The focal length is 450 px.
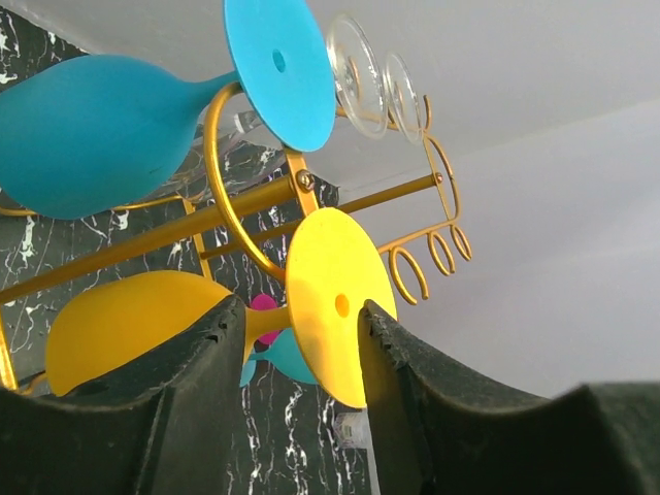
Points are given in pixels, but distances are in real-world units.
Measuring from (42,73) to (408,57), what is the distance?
1.612ft

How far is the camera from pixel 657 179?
2.402ft

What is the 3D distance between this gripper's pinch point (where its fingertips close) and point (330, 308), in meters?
0.018

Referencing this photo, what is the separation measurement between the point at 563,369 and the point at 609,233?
238 mm

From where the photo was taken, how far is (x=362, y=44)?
10.17 inches

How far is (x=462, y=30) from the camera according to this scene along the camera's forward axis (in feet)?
1.867

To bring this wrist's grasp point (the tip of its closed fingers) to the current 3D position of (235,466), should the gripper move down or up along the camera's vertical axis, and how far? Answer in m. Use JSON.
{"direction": "down", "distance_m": 0.258}

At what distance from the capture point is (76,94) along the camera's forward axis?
20.0cm

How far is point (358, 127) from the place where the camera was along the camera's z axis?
0.232m

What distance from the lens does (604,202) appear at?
764 mm

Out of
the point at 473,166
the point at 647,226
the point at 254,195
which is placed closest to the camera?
the point at 254,195

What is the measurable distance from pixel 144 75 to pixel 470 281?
2.479 ft

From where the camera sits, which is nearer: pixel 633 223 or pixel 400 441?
pixel 400 441

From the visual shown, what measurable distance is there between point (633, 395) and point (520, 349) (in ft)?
2.751

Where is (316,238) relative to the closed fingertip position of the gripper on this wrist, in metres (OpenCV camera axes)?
(0.005, -0.022, 0.015)

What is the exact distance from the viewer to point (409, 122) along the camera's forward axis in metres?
0.326

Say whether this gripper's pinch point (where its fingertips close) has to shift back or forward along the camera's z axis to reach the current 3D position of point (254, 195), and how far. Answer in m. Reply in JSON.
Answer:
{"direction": "forward", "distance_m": 0.039}

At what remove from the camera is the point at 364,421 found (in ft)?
2.514

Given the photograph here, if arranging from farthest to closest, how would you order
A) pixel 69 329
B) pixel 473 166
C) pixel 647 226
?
pixel 473 166 > pixel 647 226 > pixel 69 329

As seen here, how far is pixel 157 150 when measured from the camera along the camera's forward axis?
0.210 m

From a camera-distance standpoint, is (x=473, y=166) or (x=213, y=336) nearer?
(x=213, y=336)

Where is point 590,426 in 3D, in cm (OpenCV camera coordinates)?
(1.9, 1.3, 3.3)

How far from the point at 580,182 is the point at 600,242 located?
0.111 m

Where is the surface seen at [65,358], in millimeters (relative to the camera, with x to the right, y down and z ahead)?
(-128, 54, 208)

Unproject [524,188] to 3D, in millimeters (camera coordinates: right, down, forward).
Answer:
(355, -109, 835)

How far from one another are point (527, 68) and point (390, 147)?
267mm

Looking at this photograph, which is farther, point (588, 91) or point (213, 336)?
point (588, 91)
